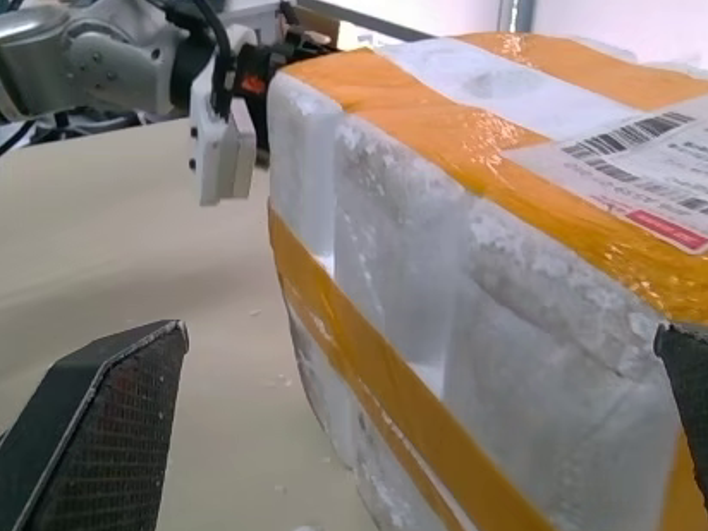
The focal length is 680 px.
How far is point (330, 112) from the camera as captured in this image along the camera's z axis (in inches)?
9.87

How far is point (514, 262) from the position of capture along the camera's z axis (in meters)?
0.163

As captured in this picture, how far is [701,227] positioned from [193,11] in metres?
0.315

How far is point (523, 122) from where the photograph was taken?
222mm

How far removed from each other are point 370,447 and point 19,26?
295 millimetres

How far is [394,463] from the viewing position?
0.277m

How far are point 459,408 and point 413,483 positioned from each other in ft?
0.250

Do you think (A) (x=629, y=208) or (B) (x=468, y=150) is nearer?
(A) (x=629, y=208)

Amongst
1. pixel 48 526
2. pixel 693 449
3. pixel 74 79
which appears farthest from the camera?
pixel 74 79

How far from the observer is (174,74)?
385 millimetres

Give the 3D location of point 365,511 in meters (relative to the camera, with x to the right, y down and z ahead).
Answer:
(0.006, 0.129, 0.349)

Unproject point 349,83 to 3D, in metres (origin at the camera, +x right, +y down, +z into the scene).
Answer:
(-0.002, -0.072, 0.274)

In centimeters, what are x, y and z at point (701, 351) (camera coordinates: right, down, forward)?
(4.6, 1.2, 9.2)

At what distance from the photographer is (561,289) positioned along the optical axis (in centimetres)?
14.8

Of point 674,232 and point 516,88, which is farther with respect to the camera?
point 516,88

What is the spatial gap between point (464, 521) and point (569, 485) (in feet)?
0.235

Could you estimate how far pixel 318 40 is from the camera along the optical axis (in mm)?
378

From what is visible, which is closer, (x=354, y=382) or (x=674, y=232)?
(x=674, y=232)

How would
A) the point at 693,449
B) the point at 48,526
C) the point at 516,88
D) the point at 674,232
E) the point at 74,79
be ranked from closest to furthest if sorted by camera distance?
the point at 48,526, the point at 693,449, the point at 674,232, the point at 516,88, the point at 74,79

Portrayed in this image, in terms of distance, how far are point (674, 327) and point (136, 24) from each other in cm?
35.2

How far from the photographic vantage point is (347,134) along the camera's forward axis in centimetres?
24.0

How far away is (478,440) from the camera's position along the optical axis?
0.191 meters

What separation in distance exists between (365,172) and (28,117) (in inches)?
10.18
